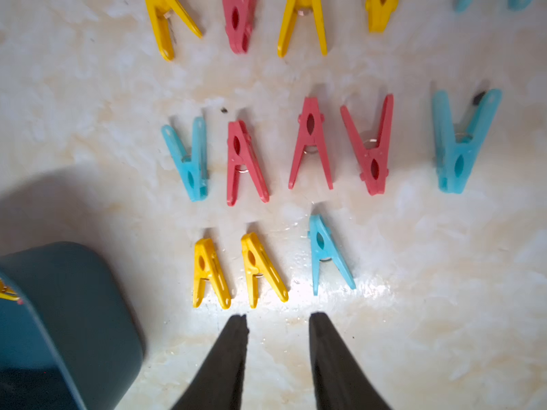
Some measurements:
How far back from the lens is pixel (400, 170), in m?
0.150 meters

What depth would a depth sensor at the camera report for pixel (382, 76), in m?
0.141 meters

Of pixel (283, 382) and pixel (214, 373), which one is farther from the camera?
Pixel (283, 382)

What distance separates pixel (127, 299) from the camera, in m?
0.221 meters

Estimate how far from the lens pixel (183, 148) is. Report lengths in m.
0.176 meters

